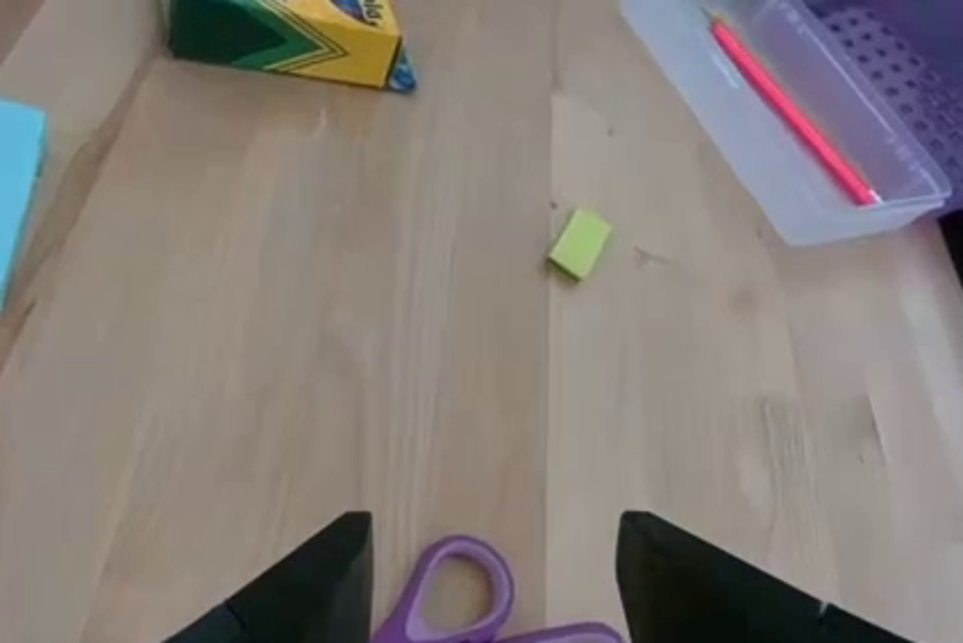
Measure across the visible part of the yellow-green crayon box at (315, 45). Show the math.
Physical size ~ 10.1 cm
Opposite edges: (169, 45), (403, 45)
Size in pixels = 403 - 169 = 234 px
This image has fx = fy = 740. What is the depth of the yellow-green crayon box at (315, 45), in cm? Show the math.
Depth = focal length * physical size / size in pixels = 740 * 10.1 / 234 = 31.9 cm
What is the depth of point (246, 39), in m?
0.311
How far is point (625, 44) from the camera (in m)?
0.457
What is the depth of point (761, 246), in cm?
40.7
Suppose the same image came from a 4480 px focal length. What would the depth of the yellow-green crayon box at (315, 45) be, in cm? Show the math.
Depth = focal length * physical size / size in pixels = 4480 * 10.1 / 234 = 193.4 cm
